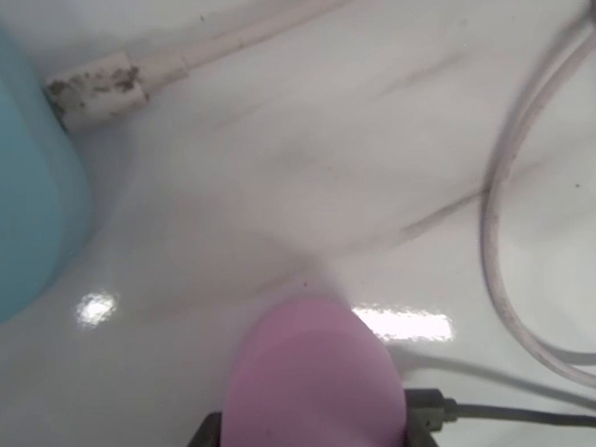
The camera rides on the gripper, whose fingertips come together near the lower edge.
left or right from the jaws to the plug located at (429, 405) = right
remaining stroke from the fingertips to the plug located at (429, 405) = 1 centimetre
